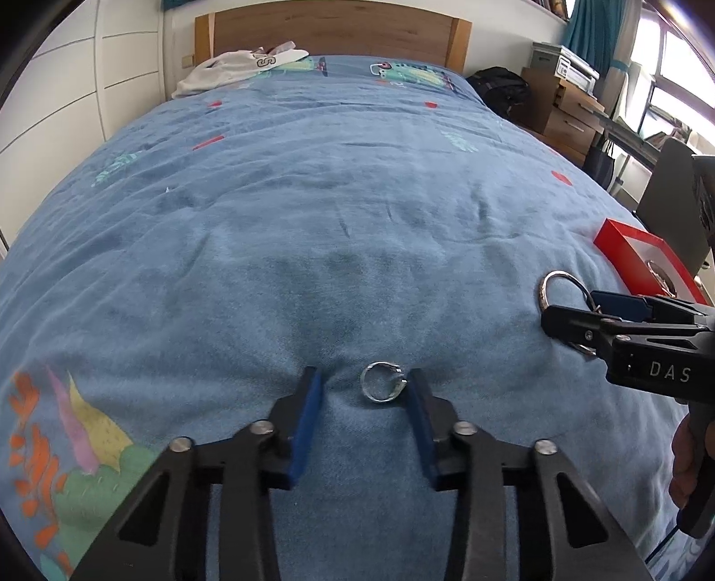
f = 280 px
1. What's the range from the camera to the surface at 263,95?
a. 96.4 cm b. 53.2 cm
b
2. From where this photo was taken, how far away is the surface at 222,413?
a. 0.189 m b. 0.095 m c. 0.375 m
b
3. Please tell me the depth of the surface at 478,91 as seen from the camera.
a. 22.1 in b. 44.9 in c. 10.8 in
b
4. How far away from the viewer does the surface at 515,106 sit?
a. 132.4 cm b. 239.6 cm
a
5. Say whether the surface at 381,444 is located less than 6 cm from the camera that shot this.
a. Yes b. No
b
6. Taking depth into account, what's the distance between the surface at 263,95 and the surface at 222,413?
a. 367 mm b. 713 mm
b
